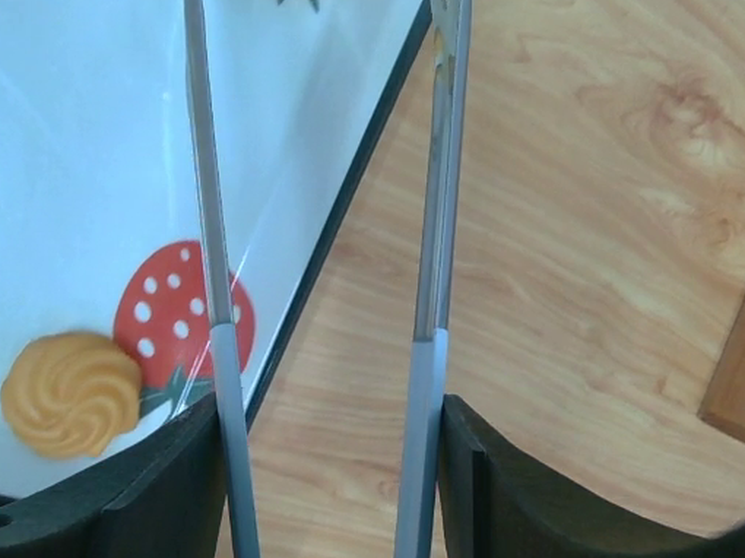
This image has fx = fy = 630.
Question: With sorted(objs, key=lambda o: o.x), would the swirled cookie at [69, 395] appear after or before a detection at the image's centre column?
[1] after
[2] before
Answer: [2]

Question: Which side should I shove the swirled cookie from, left or right, so it slides out of the frame across the closer side edge?
[1] right
[2] left
Answer: [1]

